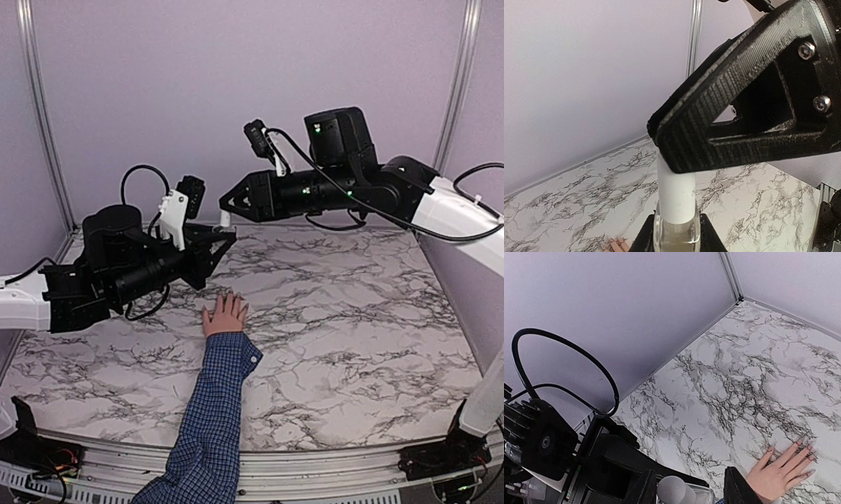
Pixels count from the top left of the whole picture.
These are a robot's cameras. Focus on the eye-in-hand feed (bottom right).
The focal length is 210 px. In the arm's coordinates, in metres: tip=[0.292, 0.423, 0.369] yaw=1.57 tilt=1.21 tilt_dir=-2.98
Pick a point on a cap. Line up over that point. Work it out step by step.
Cap: pixel (675, 491)
Where the gripper would land: (712, 487)
Gap right in the image ≈ -0.015 m
Gap up in the image ≈ -0.004 m
Image right, in the arm's axes = (cos(yaw), sin(yaw)) = (cos(1.57), sin(1.57)) = (0.001, 1.000)
Image up, in the arm's axes = (-sin(yaw), cos(yaw)) = (-1.000, 0.001)
Move = gap right × image right + gap up × image up = -0.015 × (0.001, 1.000) + (-0.004) × (-1.000, 0.001) = (0.004, -0.015) m
Goal = tip + move = (0.292, 0.423) + (0.004, -0.015) = (0.296, 0.408) m
Length of the move = √(0.004² + (-0.015)²) = 0.016 m
Lined up before the move (within 0.02 m)? 0.016 < 0.02, so yes
